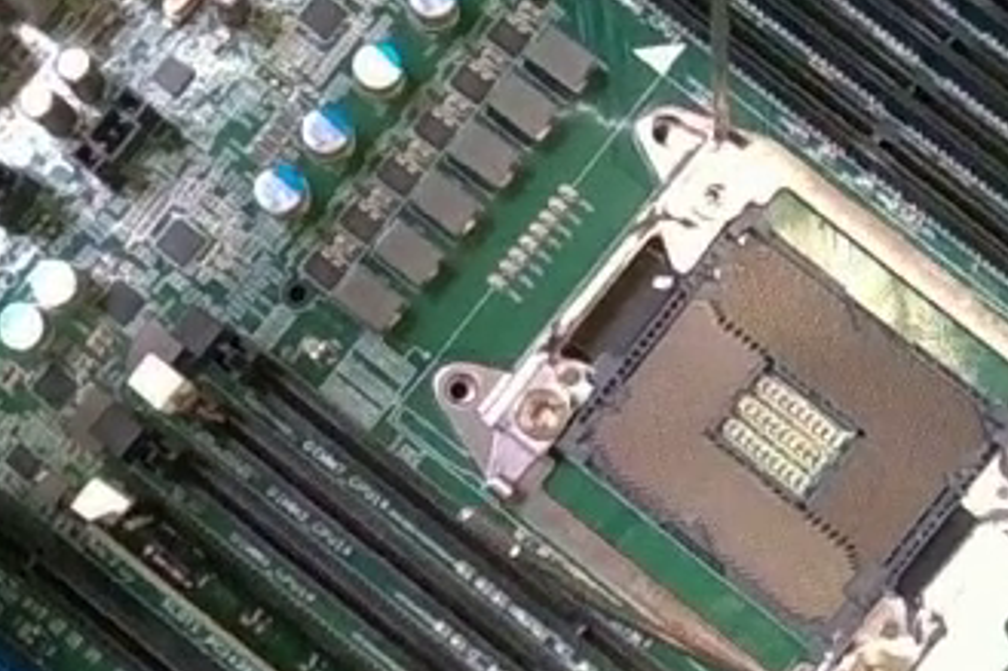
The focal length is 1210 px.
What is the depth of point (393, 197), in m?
0.209
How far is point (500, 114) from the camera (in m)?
0.203
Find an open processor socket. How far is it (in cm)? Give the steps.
Location: (801, 430)
Edges: (647, 619), (936, 262)
Size in pixels = √((936 − 647)² + (619 − 262)²) = 459 px
True size ≈ 7.8 cm
Depth = focal length × true size / size in pixels = 1210 × 7.8 / 459 = 20.6 cm
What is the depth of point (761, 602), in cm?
20.3
